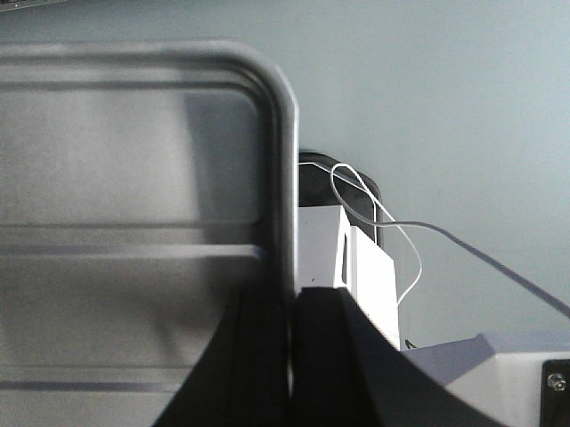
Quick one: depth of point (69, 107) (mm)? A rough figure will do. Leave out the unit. 103
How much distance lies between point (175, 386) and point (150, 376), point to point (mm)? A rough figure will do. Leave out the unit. 21
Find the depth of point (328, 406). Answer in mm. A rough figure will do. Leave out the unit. 76
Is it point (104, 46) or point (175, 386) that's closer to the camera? point (104, 46)
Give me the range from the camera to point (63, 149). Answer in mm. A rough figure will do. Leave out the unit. 104
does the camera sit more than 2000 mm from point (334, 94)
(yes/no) No.
